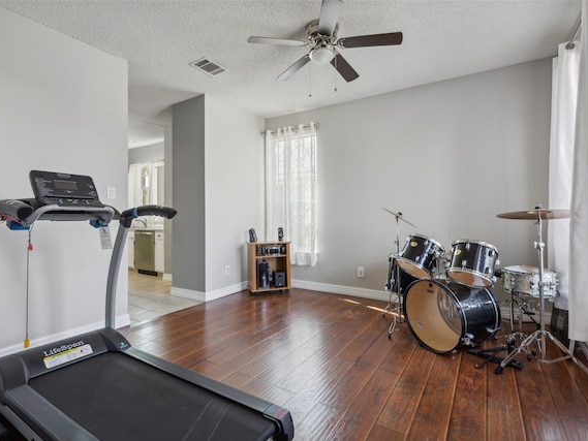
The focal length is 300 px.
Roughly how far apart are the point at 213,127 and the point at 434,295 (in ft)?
10.6

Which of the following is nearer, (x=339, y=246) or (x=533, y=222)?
(x=533, y=222)

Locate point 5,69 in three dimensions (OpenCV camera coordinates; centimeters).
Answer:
(-213, -112, 219)

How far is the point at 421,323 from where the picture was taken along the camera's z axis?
2.54 metres

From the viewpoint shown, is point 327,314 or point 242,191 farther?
point 242,191

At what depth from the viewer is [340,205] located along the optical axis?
4.18m

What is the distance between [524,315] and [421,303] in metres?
1.46

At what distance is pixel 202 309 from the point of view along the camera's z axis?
11.4 ft

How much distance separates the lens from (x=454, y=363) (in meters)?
2.22

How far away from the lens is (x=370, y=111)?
3958 millimetres

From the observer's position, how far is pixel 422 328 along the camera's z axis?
99.6 inches

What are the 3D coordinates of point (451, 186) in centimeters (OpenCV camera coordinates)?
(178, -39, 348)

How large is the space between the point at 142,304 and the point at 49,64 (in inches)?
104

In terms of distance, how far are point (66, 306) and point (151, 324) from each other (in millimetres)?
743

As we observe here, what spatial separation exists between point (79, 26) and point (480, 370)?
13.1 feet

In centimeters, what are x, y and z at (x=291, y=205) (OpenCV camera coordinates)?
(-3, -23, 447)

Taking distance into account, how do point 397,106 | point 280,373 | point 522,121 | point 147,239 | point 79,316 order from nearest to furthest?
point 280,373 → point 79,316 → point 522,121 → point 397,106 → point 147,239

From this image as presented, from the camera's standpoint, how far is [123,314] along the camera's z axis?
294cm

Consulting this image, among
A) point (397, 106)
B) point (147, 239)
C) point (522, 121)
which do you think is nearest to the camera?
point (522, 121)

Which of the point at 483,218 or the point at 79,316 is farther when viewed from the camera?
the point at 483,218

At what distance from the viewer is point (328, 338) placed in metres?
2.65

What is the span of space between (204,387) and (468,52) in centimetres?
351

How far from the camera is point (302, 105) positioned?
14.0ft
